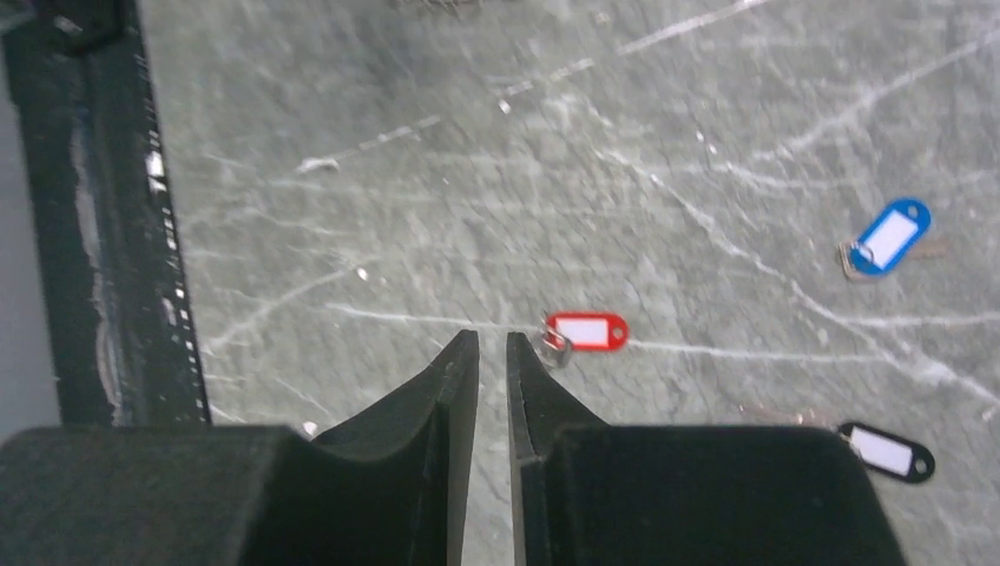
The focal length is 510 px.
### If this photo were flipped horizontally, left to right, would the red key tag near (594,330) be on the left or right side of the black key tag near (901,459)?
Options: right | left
right

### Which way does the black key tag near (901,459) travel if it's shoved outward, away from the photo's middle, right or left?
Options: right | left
right

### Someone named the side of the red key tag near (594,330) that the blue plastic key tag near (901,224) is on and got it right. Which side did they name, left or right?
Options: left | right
right

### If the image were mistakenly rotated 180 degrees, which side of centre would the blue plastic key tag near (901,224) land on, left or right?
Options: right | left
left

